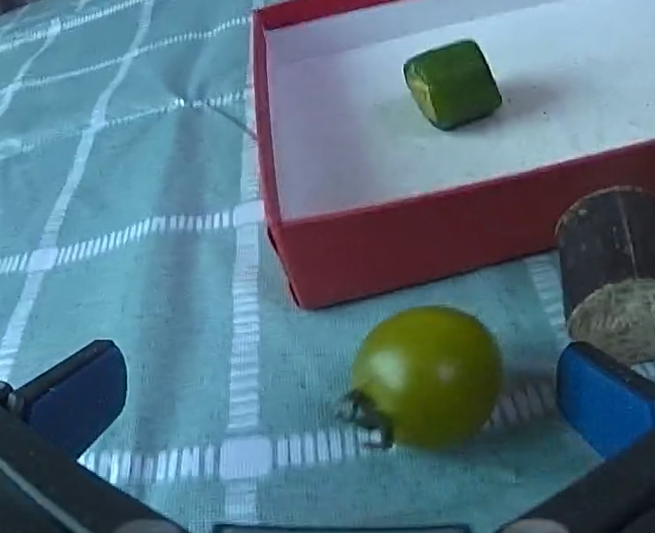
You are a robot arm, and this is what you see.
**How far does the spot at pixel (593,104) lie from the point of view of this shot?**
about 24.7 centimetres

**How far does the spot at pixel (28,311) lie from the point of view of this shot?**
about 22.8 centimetres

**How far does the spot at pixel (223,452) lie from the point of view of this shot?**
about 16.6 centimetres

**How far does the spot at pixel (130,157) lie from the point of view of this shot?**
about 29.6 centimetres

**How far does the spot at pixel (456,387) lie from the point of view of this shot?**
about 14.2 centimetres

